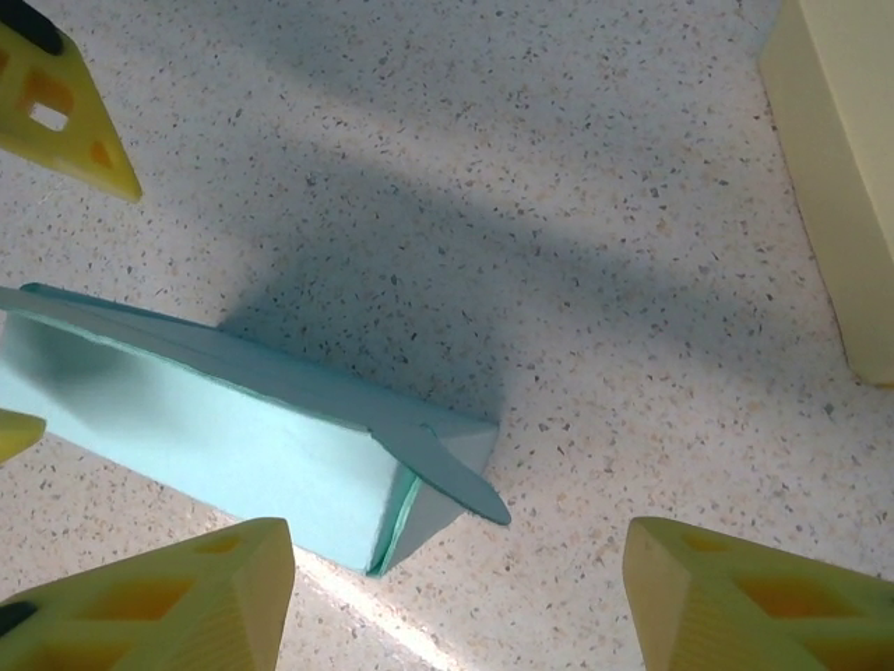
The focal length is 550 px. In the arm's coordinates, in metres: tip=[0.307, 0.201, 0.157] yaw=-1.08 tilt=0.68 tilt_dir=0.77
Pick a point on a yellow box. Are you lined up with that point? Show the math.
Yellow box: at (827, 59)
Spot straight below the gripper: (530, 484)
Error right in the picture ≈ 0.114 m
Error up in the picture ≈ 0.150 m
Picture right, in the arm's axes = (cos(yaw), sin(yaw)) = (cos(-1.08), sin(-1.08)) = (0.471, -0.882)
Picture up, in the arm's axes = (-sin(yaw), cos(yaw)) = (0.882, 0.471)
Move = error right × picture right + error up × picture up = 0.114 × (0.471, -0.882) + 0.150 × (0.882, 0.471) = (0.186, -0.030) m
Target = tip + move = (0.307, 0.201) + (0.186, -0.030) = (0.493, 0.171) m
Distance to move = √(0.186² + (-0.030)²) = 0.188 m
Lined up (within 0.02 m)? 0.188 ≥ 0.02, so no
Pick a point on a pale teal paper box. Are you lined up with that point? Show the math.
Pale teal paper box: at (253, 429)
Spot straight below the gripper: (530, 484)
Error right in the picture ≈ -0.067 m
Error up in the picture ≈ 0.022 m
Picture right, in the arm's axes = (cos(yaw), sin(yaw)) = (cos(-1.08), sin(-1.08)) = (0.471, -0.882)
Picture up, in the arm's axes = (-sin(yaw), cos(yaw)) = (0.882, 0.471)
Move = error right × picture right + error up × picture up = -0.067 × (0.471, -0.882) + 0.022 × (0.882, 0.471) = (-0.012, 0.069) m
Target = tip + move = (0.307, 0.201) + (-0.012, 0.069) = (0.295, 0.270) m
Distance to move = √((-0.012)² + 0.069²) = 0.070 m
Lined up (within 0.02 m)? 0.070 ≥ 0.02, so no
